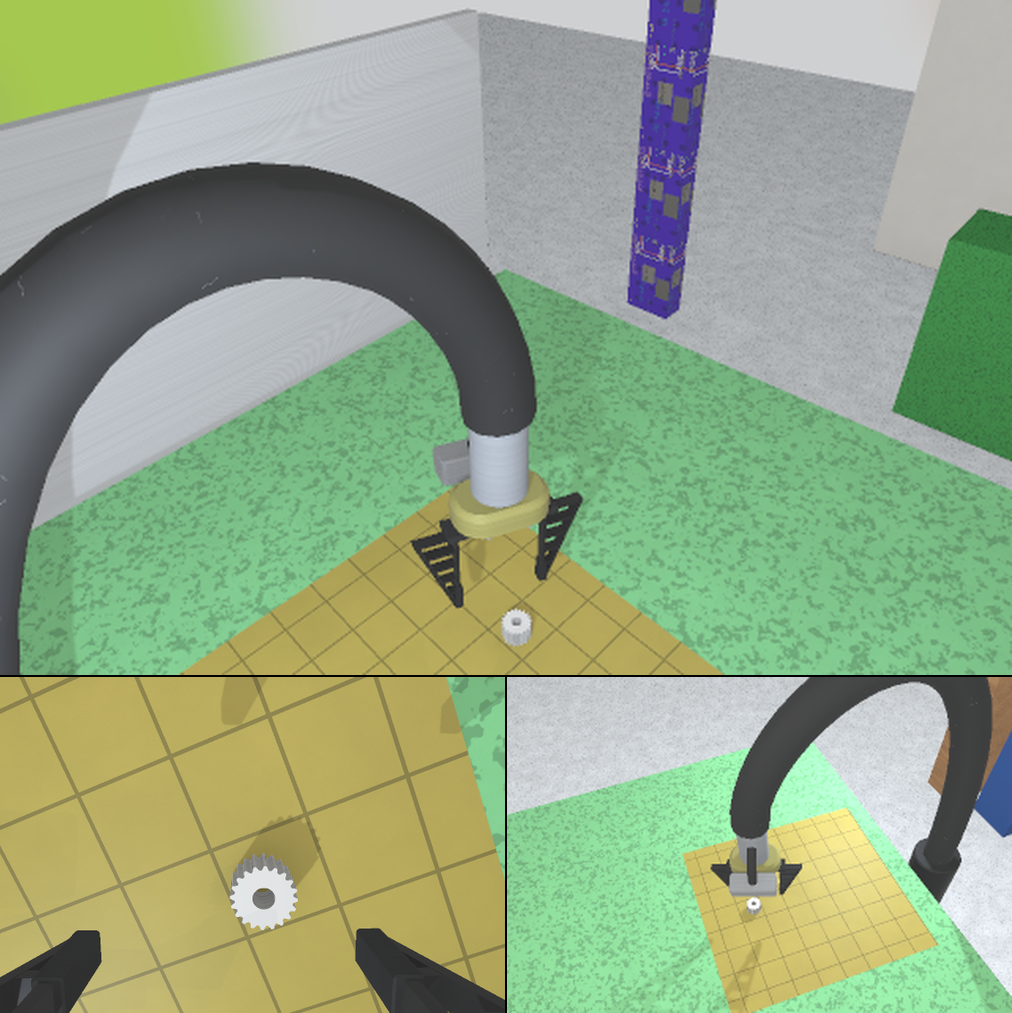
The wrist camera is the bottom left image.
- find the forward offset of the gear from the fingertips along the gripper's axis
No need to be exact.
- About 5 centimeters along the axis.
- Looking at the image, does the gear sit to the right of the end effector?
- Yes.
